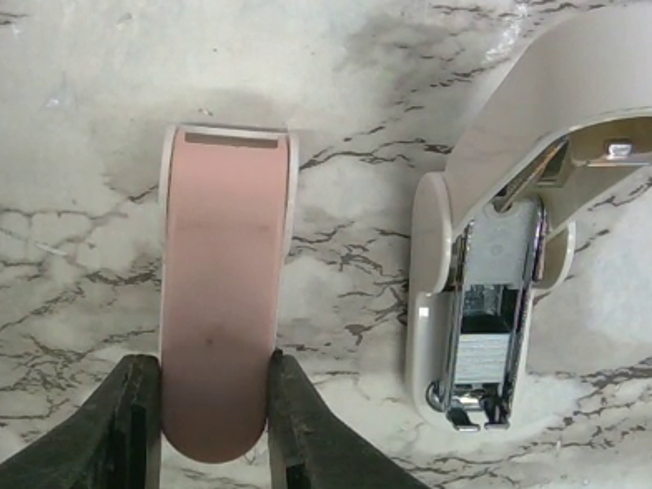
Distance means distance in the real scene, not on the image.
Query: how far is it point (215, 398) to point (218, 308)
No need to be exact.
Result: Somewhere around 2cm.
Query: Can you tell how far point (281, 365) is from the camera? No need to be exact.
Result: Approximately 13cm.
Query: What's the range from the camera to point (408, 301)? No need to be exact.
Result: It's 18cm away.
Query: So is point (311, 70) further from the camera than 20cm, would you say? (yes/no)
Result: no
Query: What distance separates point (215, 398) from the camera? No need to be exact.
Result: Close to 14cm.
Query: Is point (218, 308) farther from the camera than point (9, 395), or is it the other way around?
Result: I'd go with point (9, 395).
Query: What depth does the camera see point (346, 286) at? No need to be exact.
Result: It's 17cm away.
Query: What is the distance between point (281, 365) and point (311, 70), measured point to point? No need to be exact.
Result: Roughly 7cm.
